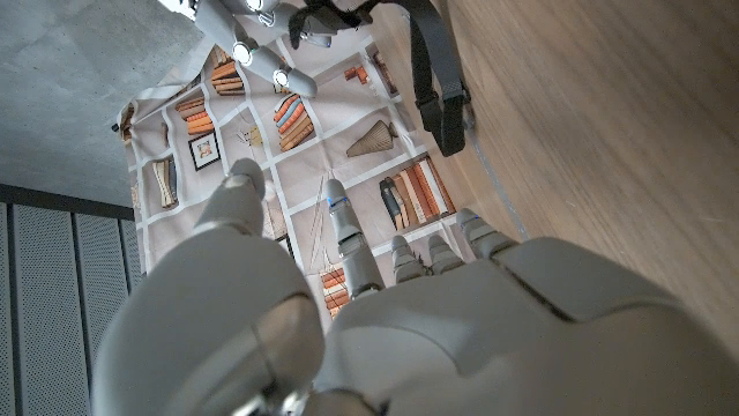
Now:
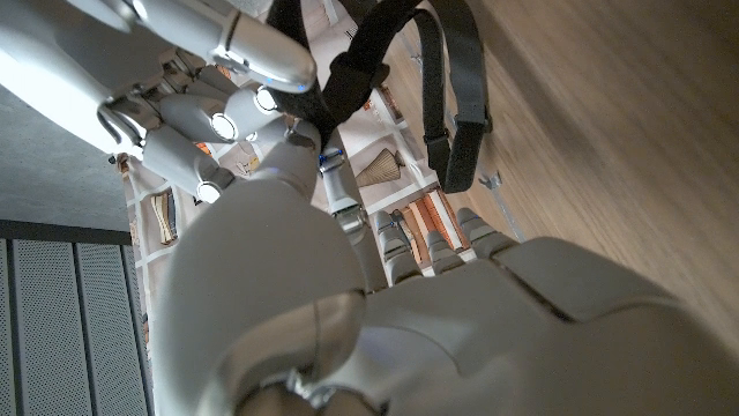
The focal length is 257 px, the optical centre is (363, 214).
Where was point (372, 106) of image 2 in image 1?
[369, 81]
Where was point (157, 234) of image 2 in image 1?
[158, 198]
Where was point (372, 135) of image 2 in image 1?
[368, 107]
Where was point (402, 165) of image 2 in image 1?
[395, 136]
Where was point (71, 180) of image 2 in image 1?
[72, 148]
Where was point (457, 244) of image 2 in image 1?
[443, 209]
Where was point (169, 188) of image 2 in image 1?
[170, 155]
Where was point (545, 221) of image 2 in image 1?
[506, 144]
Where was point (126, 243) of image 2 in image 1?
[123, 217]
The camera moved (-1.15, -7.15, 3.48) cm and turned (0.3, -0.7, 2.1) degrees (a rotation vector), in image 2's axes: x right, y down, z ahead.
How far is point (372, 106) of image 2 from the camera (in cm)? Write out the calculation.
Match in image 1: (369, 81)
Lens distortion: small, but non-square pixels can throw off triangulation
Depth by eye ≈ 65.2 cm
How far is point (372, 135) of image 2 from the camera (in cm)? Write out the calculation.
Match in image 1: (368, 107)
Lens distortion: small, but non-square pixels can throw off triangulation
Depth by eye ≈ 63.7 cm
